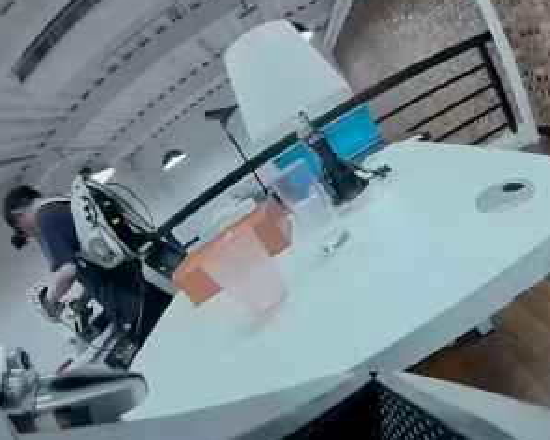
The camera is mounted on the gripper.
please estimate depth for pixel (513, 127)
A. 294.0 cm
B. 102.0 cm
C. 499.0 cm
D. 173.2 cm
D
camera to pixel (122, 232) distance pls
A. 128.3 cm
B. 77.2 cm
A
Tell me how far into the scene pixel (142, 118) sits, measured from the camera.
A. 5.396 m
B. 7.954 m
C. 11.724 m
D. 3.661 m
A
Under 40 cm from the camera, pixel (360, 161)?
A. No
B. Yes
A
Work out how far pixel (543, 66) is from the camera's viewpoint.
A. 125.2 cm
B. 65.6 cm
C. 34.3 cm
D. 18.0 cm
A
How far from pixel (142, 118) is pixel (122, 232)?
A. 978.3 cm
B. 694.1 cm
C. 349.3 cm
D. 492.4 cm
D
